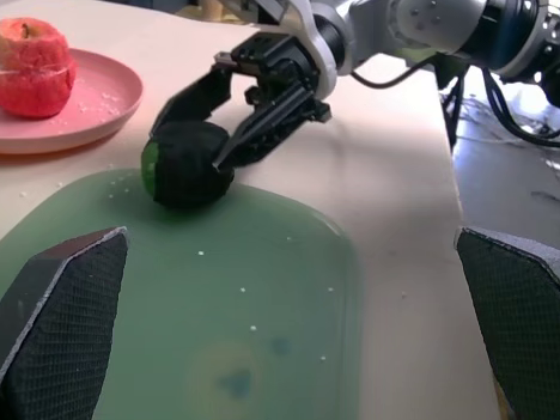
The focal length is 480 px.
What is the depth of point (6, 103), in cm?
36.9
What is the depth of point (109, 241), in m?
0.091
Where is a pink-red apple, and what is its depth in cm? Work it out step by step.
Pixel: (26, 66)
Opposite edges: (7, 110), (50, 26)
Span in pixels = √((50 - 7)² + (110 - 26)²) = 94 px
Physical span ≈ 7.5 cm
Depth = focal length × physical span / span in pixels = 480 × 7.5 / 94 = 38.3 cm
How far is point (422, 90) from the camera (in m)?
0.555
